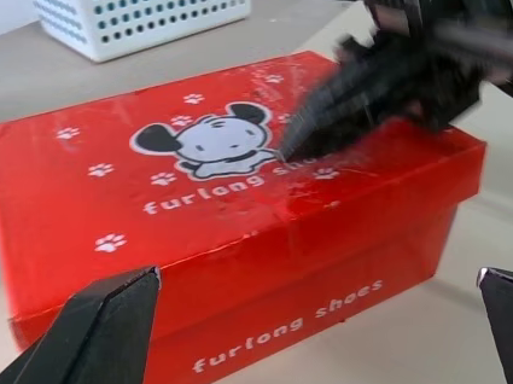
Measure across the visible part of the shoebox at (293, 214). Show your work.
Actual span ≈ 20.1 cm
Edges: (5, 283), (481, 170)
Span in pixels = √((481 − 5)² + (283 − 170)²) = 489 px
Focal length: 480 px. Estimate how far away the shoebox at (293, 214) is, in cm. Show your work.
Depth = focal length × actual span / span in pixels = 480 × 20.1 / 489 = 19.7 cm
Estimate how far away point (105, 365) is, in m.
0.073
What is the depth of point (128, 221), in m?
0.185
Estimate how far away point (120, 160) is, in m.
0.217
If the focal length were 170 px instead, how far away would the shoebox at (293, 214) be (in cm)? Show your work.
Depth = focal length × actual span / span in pixels = 170 × 20.1 / 489 = 7.0 cm
